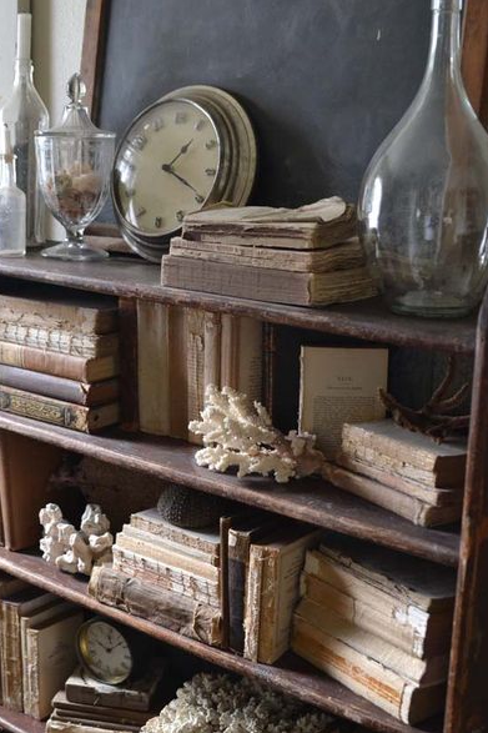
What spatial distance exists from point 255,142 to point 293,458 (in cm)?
59

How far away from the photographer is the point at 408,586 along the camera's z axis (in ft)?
4.68

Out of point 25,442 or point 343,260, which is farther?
point 25,442

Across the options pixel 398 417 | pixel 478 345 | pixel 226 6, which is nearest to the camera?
pixel 478 345

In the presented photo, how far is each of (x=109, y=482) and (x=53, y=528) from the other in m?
0.16

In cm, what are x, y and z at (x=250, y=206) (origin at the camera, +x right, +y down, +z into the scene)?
(1, -27, 168)

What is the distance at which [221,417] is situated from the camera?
1572mm

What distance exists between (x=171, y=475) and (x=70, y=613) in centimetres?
57

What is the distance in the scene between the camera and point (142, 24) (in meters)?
1.93

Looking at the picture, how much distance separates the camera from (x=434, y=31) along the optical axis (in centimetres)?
137

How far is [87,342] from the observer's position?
1736 mm

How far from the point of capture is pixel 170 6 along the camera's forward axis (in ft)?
6.18

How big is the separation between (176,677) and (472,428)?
103cm

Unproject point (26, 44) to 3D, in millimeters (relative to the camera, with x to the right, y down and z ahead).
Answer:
(-438, -649, 1996)

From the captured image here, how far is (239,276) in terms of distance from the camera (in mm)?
1497

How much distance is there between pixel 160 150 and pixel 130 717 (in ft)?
3.45

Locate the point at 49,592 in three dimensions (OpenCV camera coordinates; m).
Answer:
(-0.40, 0.46, 2.04)

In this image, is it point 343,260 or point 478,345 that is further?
point 343,260

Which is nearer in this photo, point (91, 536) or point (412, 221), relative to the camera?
point (412, 221)

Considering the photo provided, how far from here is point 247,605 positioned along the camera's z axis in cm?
156

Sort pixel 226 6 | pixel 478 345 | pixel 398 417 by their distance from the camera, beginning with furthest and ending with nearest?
pixel 226 6 > pixel 398 417 > pixel 478 345

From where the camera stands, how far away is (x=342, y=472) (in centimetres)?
149

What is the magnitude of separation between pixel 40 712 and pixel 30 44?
1375mm
